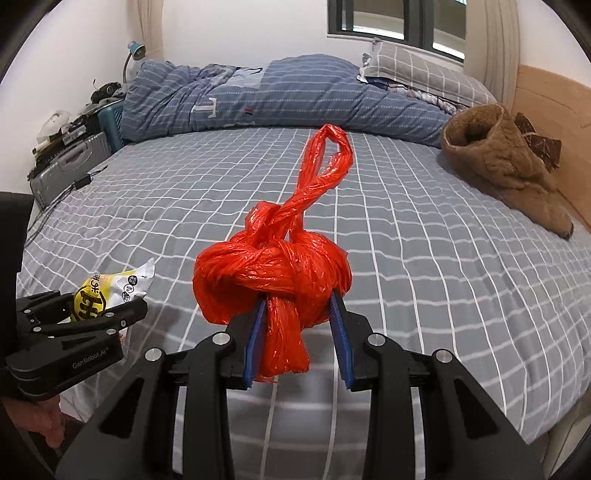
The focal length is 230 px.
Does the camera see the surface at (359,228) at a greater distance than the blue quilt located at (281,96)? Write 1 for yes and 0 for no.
0
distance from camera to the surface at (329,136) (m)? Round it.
~0.15 m
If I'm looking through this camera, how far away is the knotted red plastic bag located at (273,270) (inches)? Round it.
~4 in
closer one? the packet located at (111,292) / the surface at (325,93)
the packet located at (111,292)
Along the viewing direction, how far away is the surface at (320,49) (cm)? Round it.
~84 cm
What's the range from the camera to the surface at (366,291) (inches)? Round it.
~9 in
